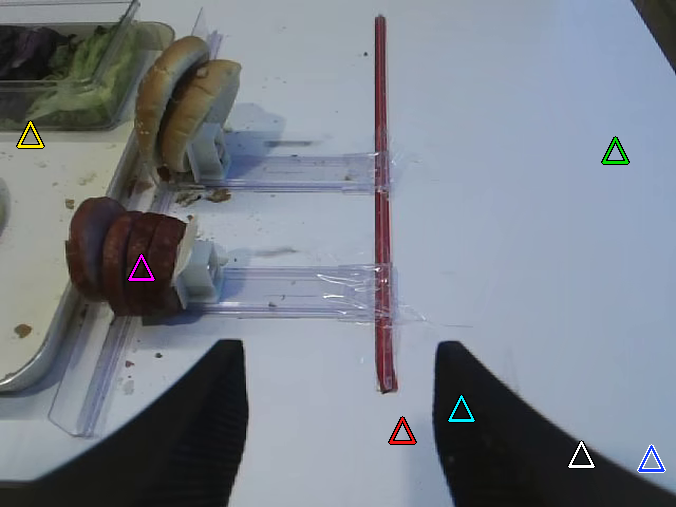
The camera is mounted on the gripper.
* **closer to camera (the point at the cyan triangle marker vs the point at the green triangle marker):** the point at the cyan triangle marker
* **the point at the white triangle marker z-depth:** 73 millimetres
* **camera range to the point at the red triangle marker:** 284 millimetres
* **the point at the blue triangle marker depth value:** 271 millimetres
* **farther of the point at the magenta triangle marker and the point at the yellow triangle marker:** the point at the yellow triangle marker
